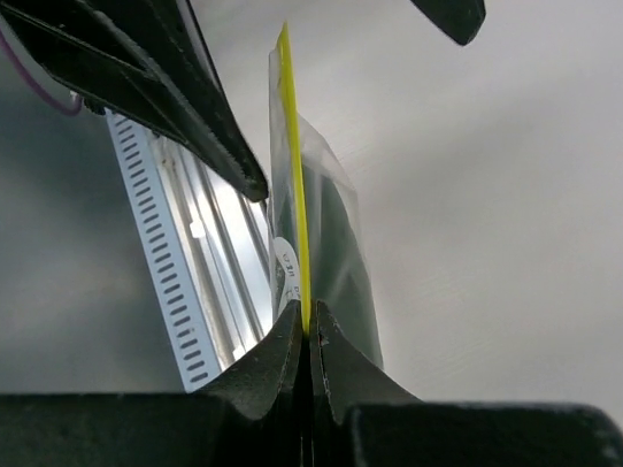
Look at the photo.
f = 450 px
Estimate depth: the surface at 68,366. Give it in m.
0.44 meters
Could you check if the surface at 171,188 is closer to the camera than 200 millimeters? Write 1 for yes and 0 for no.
0
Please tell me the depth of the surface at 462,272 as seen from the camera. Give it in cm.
37 centimeters
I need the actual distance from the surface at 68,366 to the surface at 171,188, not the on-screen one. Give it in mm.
205 millimeters
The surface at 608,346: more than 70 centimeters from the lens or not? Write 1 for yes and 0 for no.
0
